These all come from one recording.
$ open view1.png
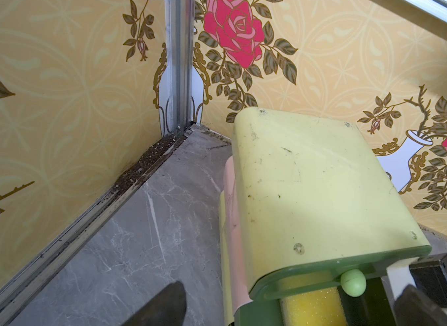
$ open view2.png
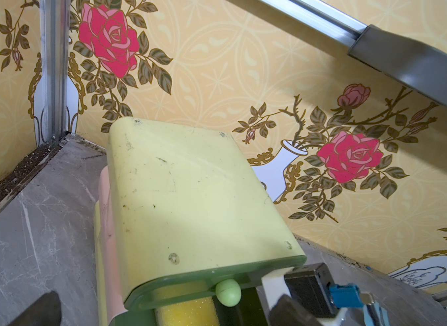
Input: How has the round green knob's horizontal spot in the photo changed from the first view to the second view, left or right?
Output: Left.
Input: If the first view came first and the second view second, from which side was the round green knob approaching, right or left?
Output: Right.
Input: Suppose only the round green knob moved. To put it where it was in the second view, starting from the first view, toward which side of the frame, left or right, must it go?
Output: Left.
